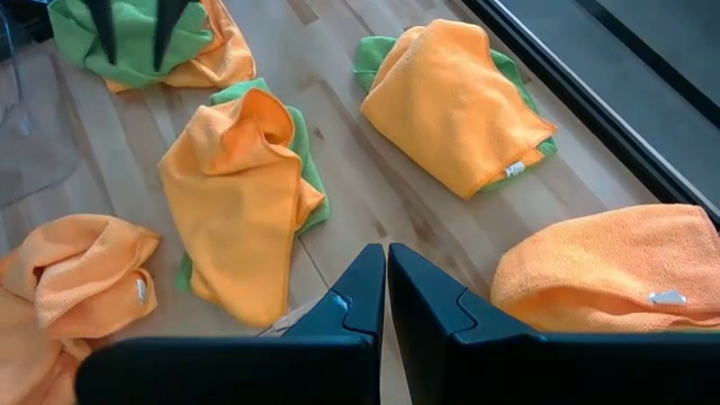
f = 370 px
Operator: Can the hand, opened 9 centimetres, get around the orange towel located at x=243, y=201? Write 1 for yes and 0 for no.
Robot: 0
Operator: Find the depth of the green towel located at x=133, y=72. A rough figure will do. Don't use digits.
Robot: Forty-nine centimetres.
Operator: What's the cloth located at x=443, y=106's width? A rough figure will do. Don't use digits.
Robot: Fifteen centimetres.
